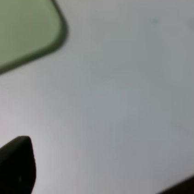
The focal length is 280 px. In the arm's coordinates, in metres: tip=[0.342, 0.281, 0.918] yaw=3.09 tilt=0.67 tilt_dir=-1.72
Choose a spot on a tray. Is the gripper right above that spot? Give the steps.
Tray: pixel (12, 18)
Going straight down, the gripper lands at: (125, 157)
Gap right in the picture ≈ -0.137 m
Gap up in the picture ≈ 0.167 m
Picture right, in the arm's axes = (cos(yaw), sin(yaw)) = (cos(3.09), sin(3.09)) = (-0.999, 0.052)
Picture up, in the arm's axes = (-sin(yaw), cos(yaw)) = (-0.052, -0.999)
Move = gap right * picture right + gap up * picture up = -0.137 * (-0.999, 0.052) + 0.167 * (-0.052, -0.999) = (0.128, -0.174) m
New position = tip + move = (0.342, 0.281) + (0.128, -0.174) = (0.470, 0.107) m
Length of the move = sqrt(0.128^2 + (-0.174)^2) = 0.216 m
Lined up (within 0.02 m)? 0.216 >= 0.02, so no
